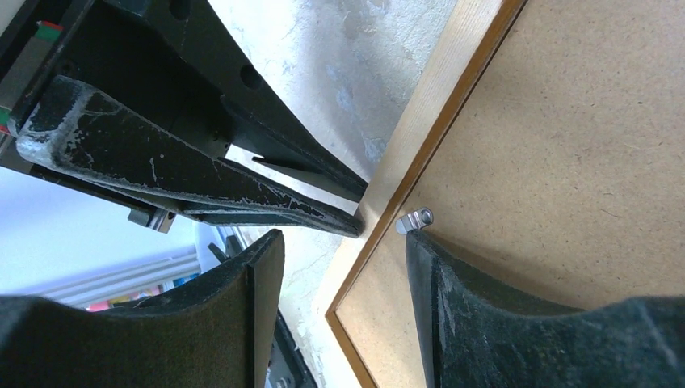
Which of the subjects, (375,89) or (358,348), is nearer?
(375,89)

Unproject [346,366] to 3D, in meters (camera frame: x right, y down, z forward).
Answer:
(-0.001, 0.104, 0.219)

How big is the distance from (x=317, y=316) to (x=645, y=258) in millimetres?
192

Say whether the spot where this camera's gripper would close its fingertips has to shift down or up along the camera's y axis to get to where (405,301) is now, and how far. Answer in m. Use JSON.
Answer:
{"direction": "down", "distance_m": 0.034}

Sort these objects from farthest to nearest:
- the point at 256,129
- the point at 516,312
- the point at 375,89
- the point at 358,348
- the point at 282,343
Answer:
the point at 282,343 → the point at 358,348 → the point at 375,89 → the point at 256,129 → the point at 516,312

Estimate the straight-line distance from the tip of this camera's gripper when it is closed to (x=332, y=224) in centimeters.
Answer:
0.8

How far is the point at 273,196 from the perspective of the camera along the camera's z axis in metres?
0.14

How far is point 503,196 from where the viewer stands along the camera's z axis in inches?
4.47

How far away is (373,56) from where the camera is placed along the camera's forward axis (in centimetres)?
16.5

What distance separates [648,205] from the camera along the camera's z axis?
0.274 ft

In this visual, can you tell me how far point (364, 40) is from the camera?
0.550ft

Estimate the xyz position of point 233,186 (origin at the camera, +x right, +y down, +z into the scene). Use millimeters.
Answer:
(-41, -5, 124)

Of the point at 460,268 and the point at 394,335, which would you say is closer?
the point at 460,268

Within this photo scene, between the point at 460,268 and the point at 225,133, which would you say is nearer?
the point at 460,268

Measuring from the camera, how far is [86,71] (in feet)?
0.30

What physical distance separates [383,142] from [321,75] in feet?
0.21

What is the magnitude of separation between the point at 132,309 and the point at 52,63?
0.07m

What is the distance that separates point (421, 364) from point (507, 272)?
7.7 centimetres

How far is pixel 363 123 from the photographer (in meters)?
0.18

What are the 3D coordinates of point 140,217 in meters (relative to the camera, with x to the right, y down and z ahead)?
(-0.093, 0.008, 0.154)

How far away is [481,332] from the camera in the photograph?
0.07m

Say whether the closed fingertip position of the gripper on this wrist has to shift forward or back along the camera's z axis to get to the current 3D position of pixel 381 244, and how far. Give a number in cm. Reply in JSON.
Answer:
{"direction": "forward", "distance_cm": 2.4}

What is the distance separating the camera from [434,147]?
0.13 meters

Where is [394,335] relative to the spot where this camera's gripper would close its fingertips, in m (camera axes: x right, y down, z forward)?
(0.025, 0.055, 0.032)

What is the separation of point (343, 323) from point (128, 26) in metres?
0.19

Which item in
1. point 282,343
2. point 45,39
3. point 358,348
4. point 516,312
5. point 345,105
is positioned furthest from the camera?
point 282,343

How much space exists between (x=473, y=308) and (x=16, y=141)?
109 millimetres
